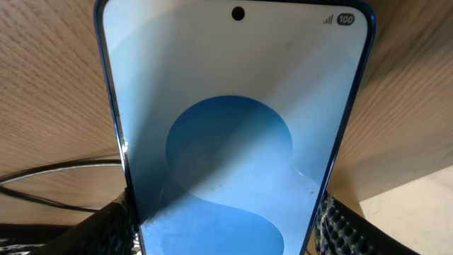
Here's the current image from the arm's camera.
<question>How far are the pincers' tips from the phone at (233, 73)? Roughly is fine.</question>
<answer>My estimate: 2 in.</answer>
